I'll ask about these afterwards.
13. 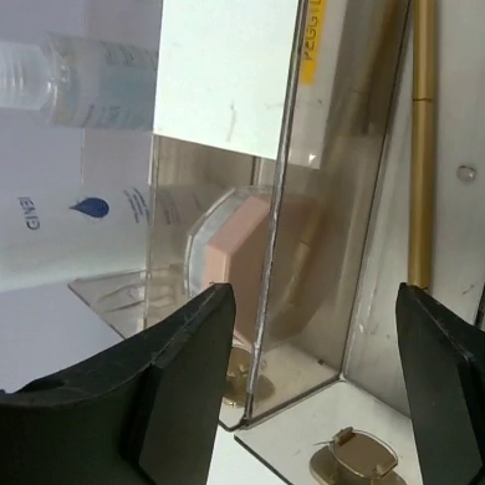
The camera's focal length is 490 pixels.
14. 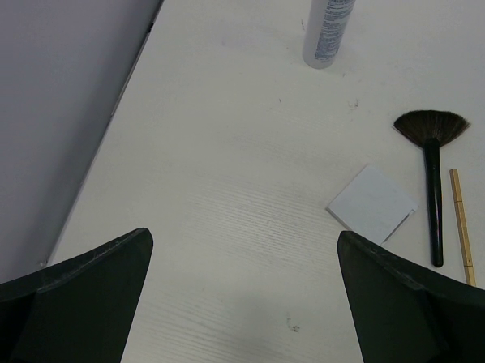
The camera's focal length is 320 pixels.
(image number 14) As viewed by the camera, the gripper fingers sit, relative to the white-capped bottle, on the left.
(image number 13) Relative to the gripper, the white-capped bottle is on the left.
